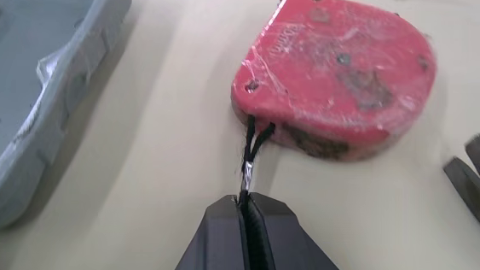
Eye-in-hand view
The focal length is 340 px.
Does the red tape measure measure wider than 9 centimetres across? No
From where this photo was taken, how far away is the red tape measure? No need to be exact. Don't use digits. Eleven centimetres
